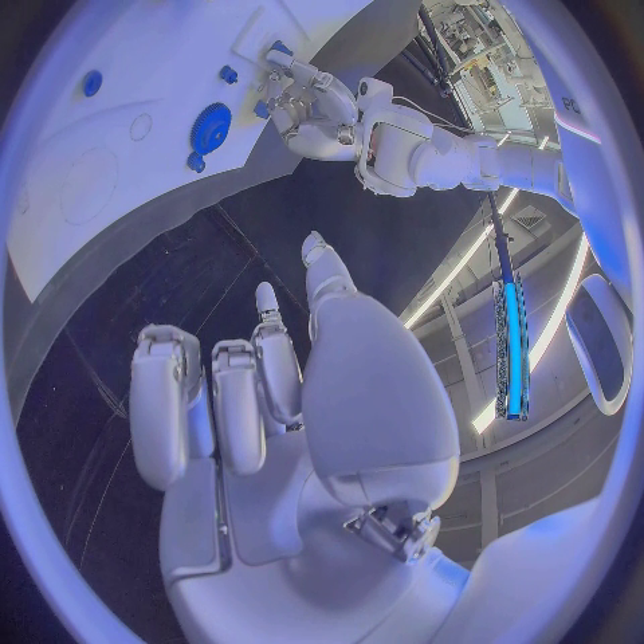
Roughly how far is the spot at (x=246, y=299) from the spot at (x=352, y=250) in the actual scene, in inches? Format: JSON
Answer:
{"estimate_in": 26.6}
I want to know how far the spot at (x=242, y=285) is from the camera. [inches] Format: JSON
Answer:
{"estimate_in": 32.9}
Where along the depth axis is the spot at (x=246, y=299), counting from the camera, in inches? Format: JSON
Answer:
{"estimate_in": 33.3}
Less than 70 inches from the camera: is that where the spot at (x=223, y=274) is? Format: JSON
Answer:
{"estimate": true}
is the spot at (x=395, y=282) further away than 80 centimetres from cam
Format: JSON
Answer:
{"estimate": true}
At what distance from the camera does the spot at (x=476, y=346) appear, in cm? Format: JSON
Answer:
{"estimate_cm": 206.3}
